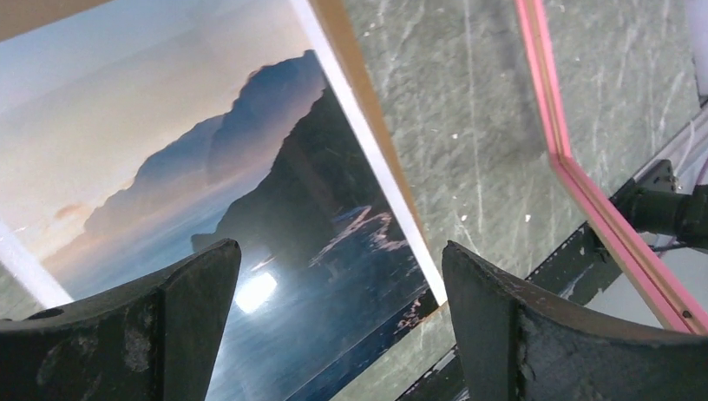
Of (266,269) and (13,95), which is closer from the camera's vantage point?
(13,95)

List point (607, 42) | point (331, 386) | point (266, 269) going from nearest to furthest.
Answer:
1. point (266, 269)
2. point (331, 386)
3. point (607, 42)

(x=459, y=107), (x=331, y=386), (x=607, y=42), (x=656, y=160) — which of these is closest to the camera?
(x=331, y=386)

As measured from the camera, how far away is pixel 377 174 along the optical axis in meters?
0.38

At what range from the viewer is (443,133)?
409 millimetres

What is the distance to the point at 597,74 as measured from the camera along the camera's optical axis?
506 mm

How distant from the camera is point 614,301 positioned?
58.7 centimetres

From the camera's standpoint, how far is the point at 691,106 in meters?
0.62

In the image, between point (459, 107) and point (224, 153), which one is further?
point (459, 107)

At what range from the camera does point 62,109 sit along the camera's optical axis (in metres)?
0.26

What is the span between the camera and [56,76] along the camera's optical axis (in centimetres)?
25.9

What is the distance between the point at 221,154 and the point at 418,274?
241 millimetres

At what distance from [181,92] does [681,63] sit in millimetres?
731

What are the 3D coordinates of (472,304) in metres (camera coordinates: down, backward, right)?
(0.030, -0.110, 0.035)

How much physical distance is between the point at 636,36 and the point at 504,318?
636mm

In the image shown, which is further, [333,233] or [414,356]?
[414,356]

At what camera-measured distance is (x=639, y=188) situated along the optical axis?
0.57 m

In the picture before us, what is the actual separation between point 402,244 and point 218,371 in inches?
8.42

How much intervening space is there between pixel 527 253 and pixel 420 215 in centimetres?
18.2

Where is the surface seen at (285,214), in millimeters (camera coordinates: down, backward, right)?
(13, -340, -62)

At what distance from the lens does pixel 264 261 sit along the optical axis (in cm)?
33.7

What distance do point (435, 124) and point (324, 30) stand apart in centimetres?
15.0

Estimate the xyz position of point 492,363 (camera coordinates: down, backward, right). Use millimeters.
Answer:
(41, -95, 35)
